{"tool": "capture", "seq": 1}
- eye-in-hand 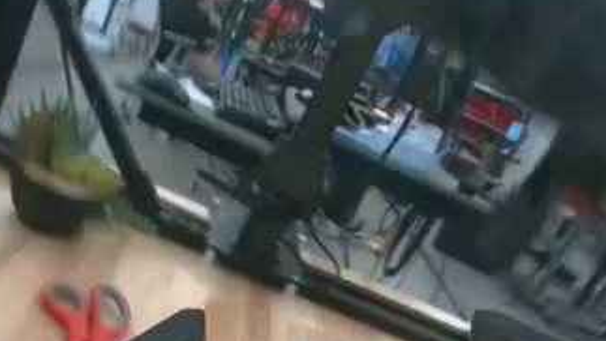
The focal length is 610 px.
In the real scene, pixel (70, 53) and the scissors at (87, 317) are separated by 34 cm, point to point.
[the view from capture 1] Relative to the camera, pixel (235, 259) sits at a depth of 73 cm.
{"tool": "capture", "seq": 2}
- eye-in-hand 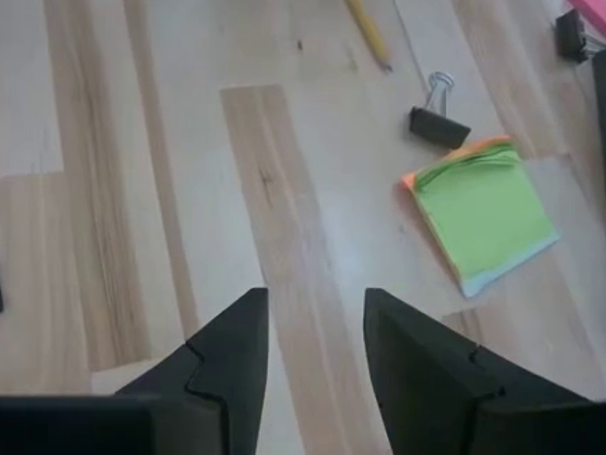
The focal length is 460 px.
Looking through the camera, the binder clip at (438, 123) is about 27 cm away.
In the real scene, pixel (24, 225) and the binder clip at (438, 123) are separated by 23 cm, point to point.
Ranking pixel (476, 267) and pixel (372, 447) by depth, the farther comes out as pixel (476, 267).
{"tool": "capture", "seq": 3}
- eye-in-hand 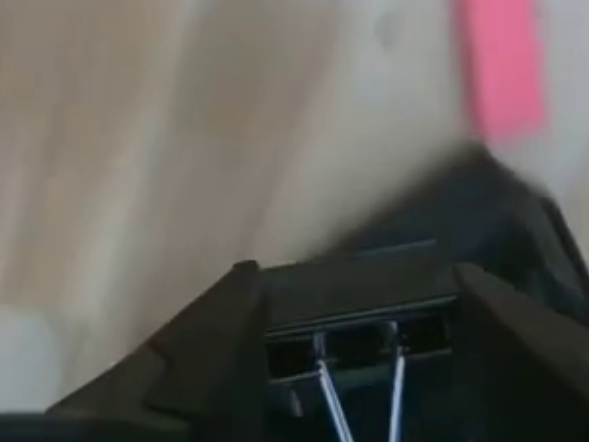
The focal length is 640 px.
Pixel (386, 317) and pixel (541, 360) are 3 cm apart.
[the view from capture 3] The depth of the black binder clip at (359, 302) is 10 cm.
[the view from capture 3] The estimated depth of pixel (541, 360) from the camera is 7 cm.
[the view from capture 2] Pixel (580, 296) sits 28 cm from the camera.
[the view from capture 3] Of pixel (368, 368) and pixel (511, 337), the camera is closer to pixel (511, 337).
